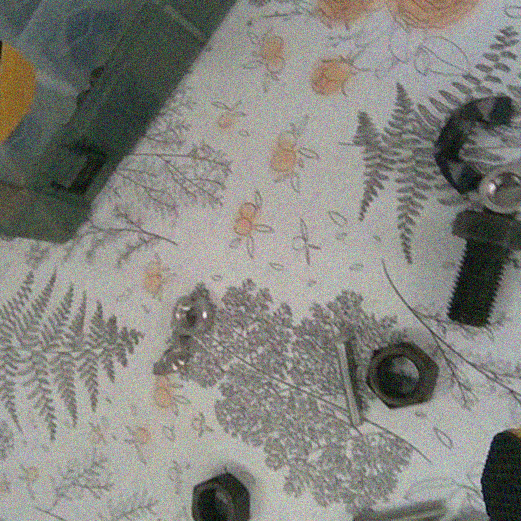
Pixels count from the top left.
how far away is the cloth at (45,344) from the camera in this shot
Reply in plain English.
Along the camera's viewing axis, the cloth at (45,344) is 13.2 in out.
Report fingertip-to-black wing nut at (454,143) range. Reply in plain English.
The straight-line distance between the gripper tips and the black wing nut at (454,143) is 6.5 in.
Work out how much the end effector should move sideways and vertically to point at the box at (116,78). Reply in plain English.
Aiming the tool tip at the box at (116,78) without moving forward requires 1.9 in left and 1.2 in up.
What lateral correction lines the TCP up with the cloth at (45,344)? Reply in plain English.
Measured sideways from the fingers, the position of the cloth at (45,344) is 4.1 in left.
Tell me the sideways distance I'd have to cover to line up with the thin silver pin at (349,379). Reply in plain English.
The arm's lateral step to align the jaws with the thin silver pin at (349,379) is 2.2 in right.
